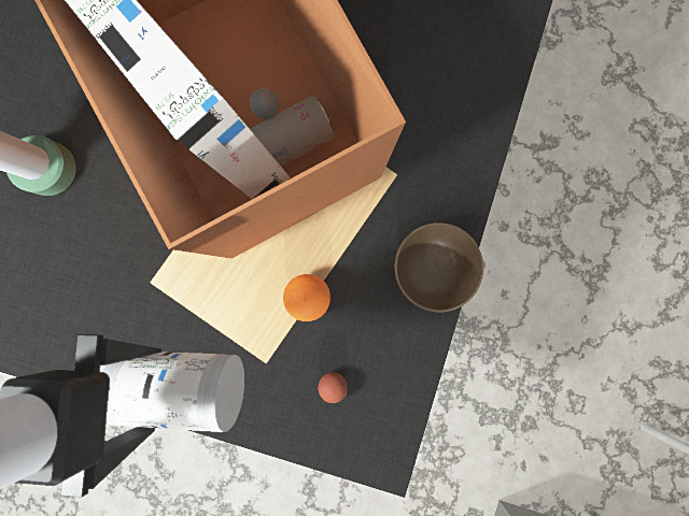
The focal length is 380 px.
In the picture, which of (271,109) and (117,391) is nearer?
(117,391)

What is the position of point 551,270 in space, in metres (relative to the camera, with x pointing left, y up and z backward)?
(-0.758, -0.045, -1.405)

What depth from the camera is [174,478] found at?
1348mm

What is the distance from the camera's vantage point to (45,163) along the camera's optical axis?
0.547 metres

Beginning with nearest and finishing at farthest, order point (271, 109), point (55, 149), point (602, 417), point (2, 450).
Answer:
1. point (2, 450)
2. point (271, 109)
3. point (55, 149)
4. point (602, 417)

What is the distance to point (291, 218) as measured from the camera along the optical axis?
20.97 inches

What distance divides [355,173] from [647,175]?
4.847 ft

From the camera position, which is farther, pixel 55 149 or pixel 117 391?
pixel 55 149

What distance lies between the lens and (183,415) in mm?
305

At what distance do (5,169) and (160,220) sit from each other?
30.5 cm

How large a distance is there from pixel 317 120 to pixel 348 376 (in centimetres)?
37.6

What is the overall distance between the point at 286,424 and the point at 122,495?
118.2cm

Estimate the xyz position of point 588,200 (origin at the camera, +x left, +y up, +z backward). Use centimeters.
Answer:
(-90.1, 21.3, -141.9)

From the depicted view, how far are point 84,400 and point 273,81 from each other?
0.514m

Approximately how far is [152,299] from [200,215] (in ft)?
0.534

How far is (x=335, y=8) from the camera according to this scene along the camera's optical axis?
0.384 m

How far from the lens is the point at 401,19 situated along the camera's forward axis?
0.608 metres

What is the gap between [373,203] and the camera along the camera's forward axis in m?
0.594

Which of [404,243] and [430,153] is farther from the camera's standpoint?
[430,153]

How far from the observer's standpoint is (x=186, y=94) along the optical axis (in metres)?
0.337

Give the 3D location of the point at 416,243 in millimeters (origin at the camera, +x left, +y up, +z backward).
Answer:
(-108, 22, -578)

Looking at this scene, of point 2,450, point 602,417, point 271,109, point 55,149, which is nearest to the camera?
point 2,450

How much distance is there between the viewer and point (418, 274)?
1.927 ft
